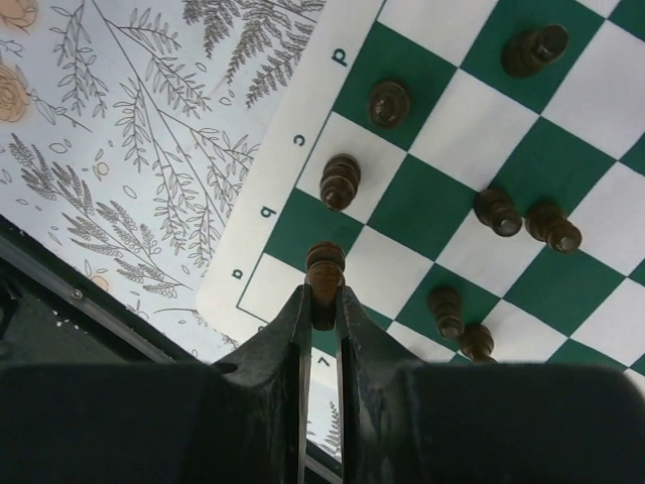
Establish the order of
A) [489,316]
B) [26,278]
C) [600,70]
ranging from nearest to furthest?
1. [600,70]
2. [489,316]
3. [26,278]

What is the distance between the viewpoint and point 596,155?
0.16 meters

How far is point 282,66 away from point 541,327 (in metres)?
0.17

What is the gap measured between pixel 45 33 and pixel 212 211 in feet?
0.34

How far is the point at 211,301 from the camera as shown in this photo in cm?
21.1

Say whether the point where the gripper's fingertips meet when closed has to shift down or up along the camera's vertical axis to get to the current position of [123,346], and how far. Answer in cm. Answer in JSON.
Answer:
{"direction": "down", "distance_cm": 4.1}

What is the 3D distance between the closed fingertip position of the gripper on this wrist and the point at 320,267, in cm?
1.2

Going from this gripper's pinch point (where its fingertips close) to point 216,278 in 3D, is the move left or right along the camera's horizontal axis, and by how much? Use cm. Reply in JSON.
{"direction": "left", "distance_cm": 5.5}

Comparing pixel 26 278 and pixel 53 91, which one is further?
pixel 26 278

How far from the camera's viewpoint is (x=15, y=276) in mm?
227

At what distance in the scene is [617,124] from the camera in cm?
15.1

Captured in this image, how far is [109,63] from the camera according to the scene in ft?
0.56

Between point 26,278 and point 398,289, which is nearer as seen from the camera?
point 398,289

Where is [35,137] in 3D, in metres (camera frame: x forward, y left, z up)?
(0.190, 0.142, 0.053)

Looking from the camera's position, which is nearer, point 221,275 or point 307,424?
point 221,275

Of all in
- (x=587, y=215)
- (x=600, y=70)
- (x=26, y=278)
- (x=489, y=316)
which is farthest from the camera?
(x=26, y=278)

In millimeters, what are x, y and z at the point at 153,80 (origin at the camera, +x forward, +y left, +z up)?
(172, 76, 73)

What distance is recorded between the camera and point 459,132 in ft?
0.53

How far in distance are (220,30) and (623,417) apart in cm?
17.8

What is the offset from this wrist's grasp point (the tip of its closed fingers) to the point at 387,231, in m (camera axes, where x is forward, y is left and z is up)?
(0.033, -0.030, 0.026)

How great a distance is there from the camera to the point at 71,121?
0.605ft

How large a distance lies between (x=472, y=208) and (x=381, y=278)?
53 millimetres

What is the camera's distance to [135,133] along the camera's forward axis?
18.2 cm

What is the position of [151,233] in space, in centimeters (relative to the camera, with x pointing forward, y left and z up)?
(20.1, 9.0, 0.7)

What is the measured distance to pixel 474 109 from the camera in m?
0.16

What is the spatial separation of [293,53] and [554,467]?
6.50 inches

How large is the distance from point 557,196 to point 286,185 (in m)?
0.12
